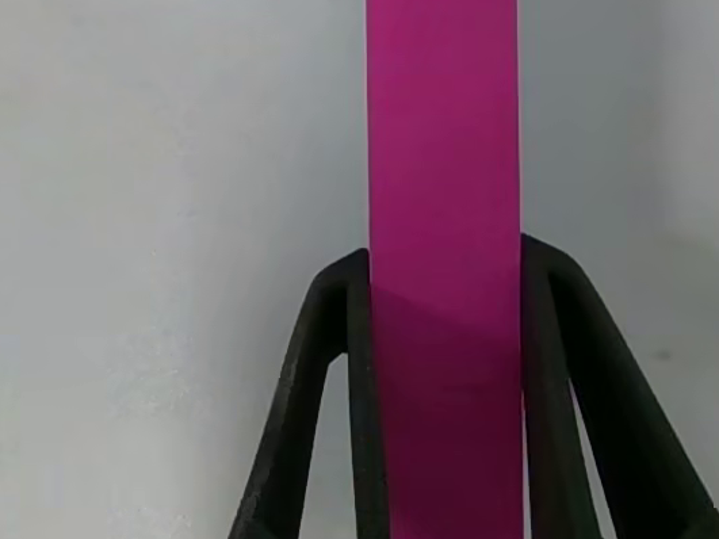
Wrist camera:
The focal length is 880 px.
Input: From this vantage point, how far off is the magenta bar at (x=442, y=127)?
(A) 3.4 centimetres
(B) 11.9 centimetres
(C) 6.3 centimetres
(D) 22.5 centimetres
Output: B
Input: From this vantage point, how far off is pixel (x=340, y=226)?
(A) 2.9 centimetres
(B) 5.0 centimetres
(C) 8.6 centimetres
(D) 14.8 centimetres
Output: D
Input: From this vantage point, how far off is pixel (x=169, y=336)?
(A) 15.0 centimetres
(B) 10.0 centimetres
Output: A
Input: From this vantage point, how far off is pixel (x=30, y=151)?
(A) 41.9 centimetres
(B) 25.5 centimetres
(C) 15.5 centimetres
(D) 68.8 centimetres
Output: C
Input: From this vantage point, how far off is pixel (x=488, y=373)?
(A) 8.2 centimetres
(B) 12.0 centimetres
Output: B
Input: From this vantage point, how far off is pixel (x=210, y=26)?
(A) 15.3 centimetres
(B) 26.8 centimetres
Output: A
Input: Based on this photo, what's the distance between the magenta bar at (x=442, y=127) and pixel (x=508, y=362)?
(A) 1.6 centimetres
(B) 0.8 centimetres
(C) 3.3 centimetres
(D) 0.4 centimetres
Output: C
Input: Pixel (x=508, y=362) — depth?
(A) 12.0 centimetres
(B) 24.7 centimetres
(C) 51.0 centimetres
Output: A
